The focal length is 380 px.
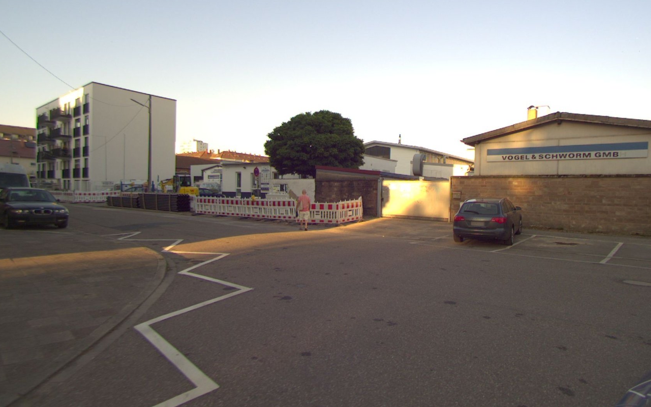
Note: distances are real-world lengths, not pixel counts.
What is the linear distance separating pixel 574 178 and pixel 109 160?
184 ft

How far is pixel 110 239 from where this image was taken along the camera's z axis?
11052 mm

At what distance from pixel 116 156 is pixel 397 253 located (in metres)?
55.8

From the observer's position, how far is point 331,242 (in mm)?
11446

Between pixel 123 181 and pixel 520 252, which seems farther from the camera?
pixel 123 181

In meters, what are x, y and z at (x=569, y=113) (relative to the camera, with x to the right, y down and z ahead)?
(10.02, -3.54, 15.59)

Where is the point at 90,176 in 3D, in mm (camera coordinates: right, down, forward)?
(-31935, -3548, 52841)

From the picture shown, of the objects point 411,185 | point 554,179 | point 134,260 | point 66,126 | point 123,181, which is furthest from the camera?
point 66,126

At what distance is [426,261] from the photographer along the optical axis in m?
8.34

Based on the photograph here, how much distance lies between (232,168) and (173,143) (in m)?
26.1

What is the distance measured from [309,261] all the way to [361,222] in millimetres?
10703

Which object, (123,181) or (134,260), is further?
(123,181)

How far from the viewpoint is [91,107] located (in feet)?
172

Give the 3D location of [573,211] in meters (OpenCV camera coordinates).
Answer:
(10.18, 0.33, 15.62)

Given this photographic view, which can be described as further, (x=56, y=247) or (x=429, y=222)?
(x=429, y=222)

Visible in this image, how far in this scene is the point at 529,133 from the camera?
1696cm

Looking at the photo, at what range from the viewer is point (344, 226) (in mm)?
17436

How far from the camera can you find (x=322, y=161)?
26.2m

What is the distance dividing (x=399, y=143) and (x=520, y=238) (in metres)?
33.3

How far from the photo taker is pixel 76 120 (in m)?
56.8

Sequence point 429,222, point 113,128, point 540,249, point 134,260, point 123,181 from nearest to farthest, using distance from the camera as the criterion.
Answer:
point 134,260 < point 540,249 < point 429,222 < point 123,181 < point 113,128

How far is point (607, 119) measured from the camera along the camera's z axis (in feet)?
48.6

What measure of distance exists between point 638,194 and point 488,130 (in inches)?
241
